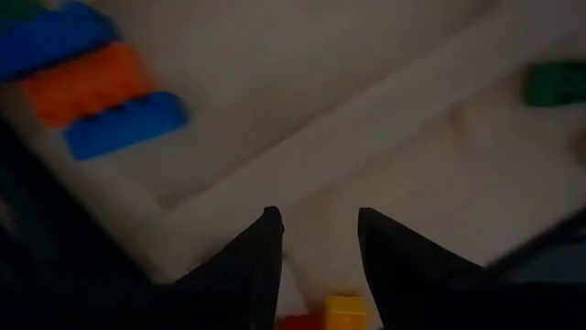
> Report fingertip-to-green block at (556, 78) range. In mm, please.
219
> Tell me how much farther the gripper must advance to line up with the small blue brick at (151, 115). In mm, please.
77
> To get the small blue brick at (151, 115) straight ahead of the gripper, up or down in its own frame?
up
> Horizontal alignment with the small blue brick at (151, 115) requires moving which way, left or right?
left
